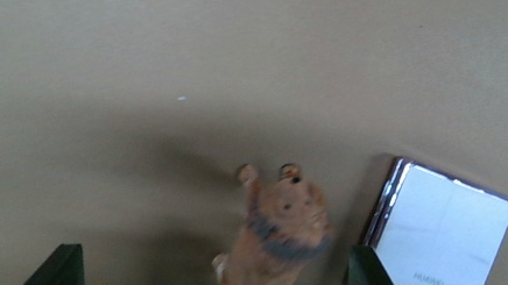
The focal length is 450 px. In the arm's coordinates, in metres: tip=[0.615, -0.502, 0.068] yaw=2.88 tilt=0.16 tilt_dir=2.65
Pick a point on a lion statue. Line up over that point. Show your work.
Lion statue: pixel (272, 254)
Spot straight below the gripper: (203, 183)
Offset right in the picture ≈ 0.022 m
Offset up in the picture ≈ -0.004 m
Picture right, in the arm's axes = (cos(yaw), sin(yaw)) = (cos(2.88), sin(2.88)) = (-0.966, 0.259)
Picture up, in the arm's axes = (-sin(yaw), cos(yaw)) = (-0.259, -0.966)
Move = offset right * picture right + offset up * picture up = 0.022 * (-0.966, 0.259) + (-0.004) * (-0.259, -0.966) = (-0.020, 0.010) m
Goal = tip + move = (0.615, -0.502) + (-0.020, 0.010) = (0.595, -0.492) m
Distance to move = sqrt((-0.020)^2 + 0.010^2) = 0.022 m
Lined up before moving (within 0.02 m)? 0.022 >= 0.02, so no
